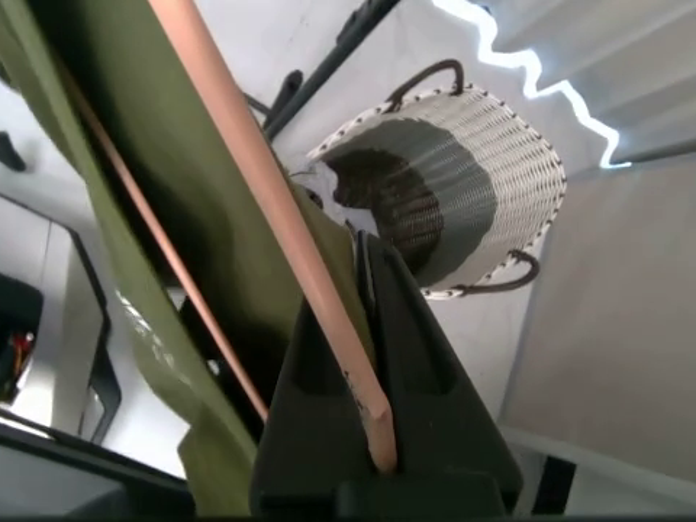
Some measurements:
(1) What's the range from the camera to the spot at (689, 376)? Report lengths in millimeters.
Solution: 1010 mm
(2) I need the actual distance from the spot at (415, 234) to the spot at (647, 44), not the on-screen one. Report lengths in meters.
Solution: 0.783 m
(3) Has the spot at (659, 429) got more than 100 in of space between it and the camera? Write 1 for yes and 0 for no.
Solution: 0
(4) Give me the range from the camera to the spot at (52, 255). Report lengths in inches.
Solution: 26.5 in
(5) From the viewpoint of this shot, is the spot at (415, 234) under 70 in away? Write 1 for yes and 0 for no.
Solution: 1
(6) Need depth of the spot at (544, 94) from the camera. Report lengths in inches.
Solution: 58.6 in
